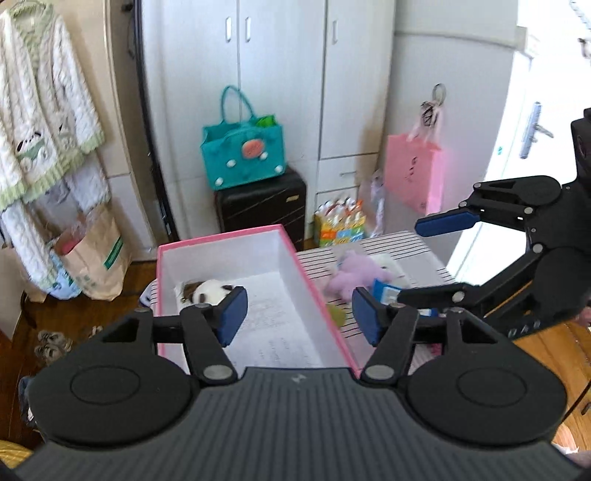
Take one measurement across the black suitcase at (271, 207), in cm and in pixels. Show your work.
Physical span ≈ 36.2 cm
Opposite edges: (214, 204), (306, 209)
Span in pixels = √((306 - 214)² + (209 - 204)²) = 92 px
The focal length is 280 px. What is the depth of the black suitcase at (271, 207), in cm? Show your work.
Distance = focal length × physical span / span in pixels = 280 × 36.2 / 92 = 110.2 cm
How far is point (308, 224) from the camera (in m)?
1.47
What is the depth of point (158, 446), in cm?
3.2
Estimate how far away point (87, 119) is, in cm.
73.2
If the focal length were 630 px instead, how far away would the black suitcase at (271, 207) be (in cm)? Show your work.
Distance = focal length × physical span / span in pixels = 630 × 36.2 / 92 = 247.9 cm
